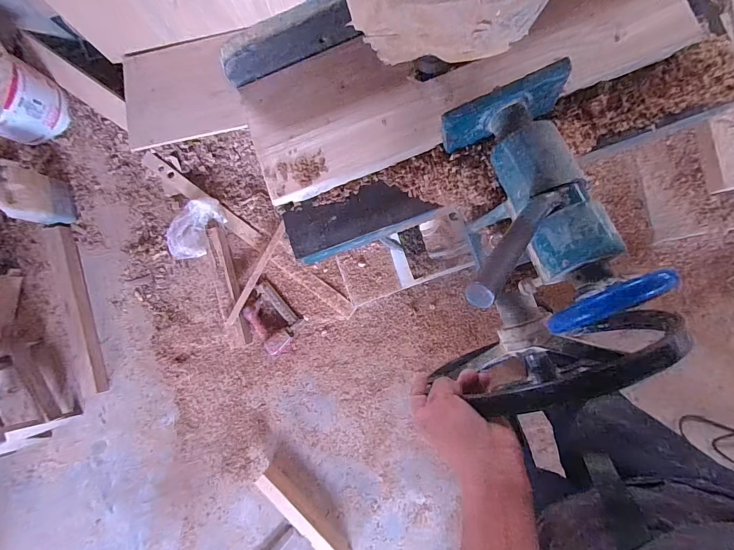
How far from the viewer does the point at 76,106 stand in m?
1.465

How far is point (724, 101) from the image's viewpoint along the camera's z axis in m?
0.385

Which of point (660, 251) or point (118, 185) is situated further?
point (118, 185)

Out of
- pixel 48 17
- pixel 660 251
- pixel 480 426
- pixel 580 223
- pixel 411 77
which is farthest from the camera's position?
pixel 48 17

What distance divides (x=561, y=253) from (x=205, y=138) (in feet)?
4.655

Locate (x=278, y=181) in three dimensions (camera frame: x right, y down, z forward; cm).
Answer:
(-10.2, -10.8, 41.7)

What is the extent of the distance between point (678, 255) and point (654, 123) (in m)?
1.023

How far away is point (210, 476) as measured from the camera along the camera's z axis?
1.383 metres

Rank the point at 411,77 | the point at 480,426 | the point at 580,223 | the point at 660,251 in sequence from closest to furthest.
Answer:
1. the point at 580,223
2. the point at 480,426
3. the point at 411,77
4. the point at 660,251

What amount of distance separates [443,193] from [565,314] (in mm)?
184

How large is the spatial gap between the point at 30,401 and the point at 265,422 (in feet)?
3.310

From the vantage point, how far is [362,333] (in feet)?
4.211

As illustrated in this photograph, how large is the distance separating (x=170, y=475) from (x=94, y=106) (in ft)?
4.959

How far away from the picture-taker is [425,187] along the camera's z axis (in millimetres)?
413

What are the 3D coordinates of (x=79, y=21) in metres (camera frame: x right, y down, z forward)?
(-1.014, -0.896, 1.278)

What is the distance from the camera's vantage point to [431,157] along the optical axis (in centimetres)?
41.2

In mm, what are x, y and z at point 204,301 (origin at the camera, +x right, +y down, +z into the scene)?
(-632, 105, 1409)

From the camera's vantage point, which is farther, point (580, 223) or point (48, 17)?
point (48, 17)

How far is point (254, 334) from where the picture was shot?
1.311 meters

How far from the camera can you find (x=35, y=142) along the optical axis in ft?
4.793

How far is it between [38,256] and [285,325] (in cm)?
107.9

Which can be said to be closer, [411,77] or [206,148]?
[411,77]

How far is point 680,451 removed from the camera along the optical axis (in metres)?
0.549
